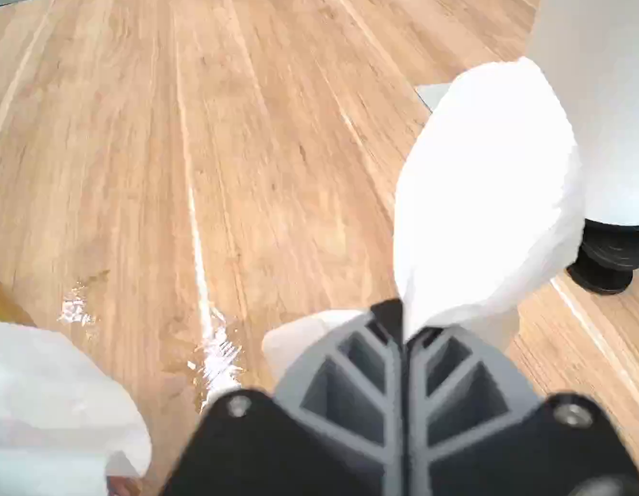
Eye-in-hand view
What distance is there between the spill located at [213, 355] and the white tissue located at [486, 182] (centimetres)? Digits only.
26
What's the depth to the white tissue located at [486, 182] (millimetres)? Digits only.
116
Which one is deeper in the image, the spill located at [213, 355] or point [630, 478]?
spill located at [213, 355]
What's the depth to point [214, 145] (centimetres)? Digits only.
47
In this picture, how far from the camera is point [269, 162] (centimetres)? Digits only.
46
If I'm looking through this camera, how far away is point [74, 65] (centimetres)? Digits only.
58
